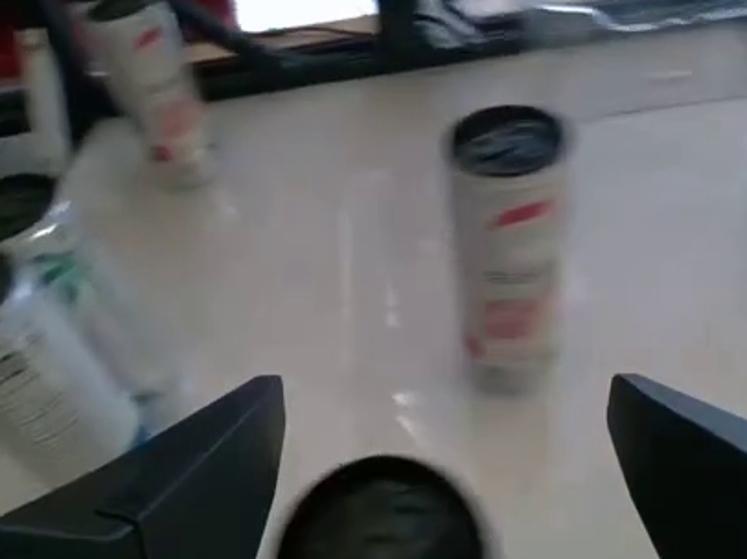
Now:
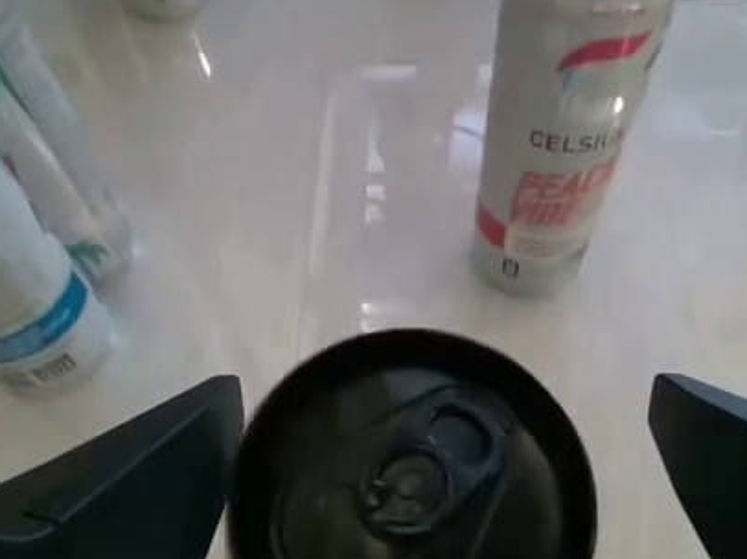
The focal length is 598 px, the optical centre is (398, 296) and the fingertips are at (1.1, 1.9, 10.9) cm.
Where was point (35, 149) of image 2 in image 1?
[108, 327]
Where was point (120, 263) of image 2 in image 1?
[174, 401]
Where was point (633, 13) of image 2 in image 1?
[537, 188]
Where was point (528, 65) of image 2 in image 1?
[472, 229]
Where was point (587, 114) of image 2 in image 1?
[523, 257]
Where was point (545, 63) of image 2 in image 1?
[481, 227]
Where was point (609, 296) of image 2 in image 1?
[583, 386]
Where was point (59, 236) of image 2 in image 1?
[128, 392]
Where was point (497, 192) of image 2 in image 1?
[471, 317]
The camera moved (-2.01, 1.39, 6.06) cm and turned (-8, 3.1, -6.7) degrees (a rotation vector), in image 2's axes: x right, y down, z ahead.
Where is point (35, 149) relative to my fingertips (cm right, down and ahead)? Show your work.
In image 1: (108, 327)
Lens distortion: small
With the camera's turn undone = (108, 327) rotated by (8, -3.1, 6.7) degrees = (68, 206)
Parallax in y = 206 − 149 = 57 px
Pixels from centre = 206 − 296 = -90 px
Depth = (focal length × move down − pixels from centre × move ahead) ÷ parallax = (598 × 1.39 − (-90) × 6.06) ÷ 57 = (831.22 − (-545.4)) ÷ 57 = 1376.62 ÷ 57 = 24.2 cm
Right of the camera ≈ -14.9 cm
Down from the camera ≈ -6.0 cm
From the fingertips = (right, down, depth) − fingertips = (-14.9, -6.0, 24.2) − (1.1, 1.9, 10.9) = (-16.0, -7.9, 13.3) cm
Between the fingers? no
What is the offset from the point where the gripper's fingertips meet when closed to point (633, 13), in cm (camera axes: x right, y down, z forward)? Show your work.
In image 1: (537, 188)
Lens distortion: small
With the camera's turn undone = (537, 188) rotated by (8, -3.1, 6.7) degrees = (524, 117)
Parallax in x = 524 − 633 = -109 px
Pixels from centre = 524 − 398 = 126 px
Depth = (focal length × move right − pixels from centre × move ahead) ÷ parallax = (598 × (-2.01) − 126 × 6.06) ÷ (-109) = (-1201.98 − 763.56) ÷ (-109) = -1965.54 ÷ (-109) = 18.0 cm
Right of the camera ≈ 7.2 cm
Down from the camera ≈ -8.6 cm
From the fingertips = (right, down, depth) − fingertips = (7.2, -8.6, 18.0) − (1.1, 1.9, 10.9) = (6.1, -10.5, 7.1) cm
Between the fingers? no
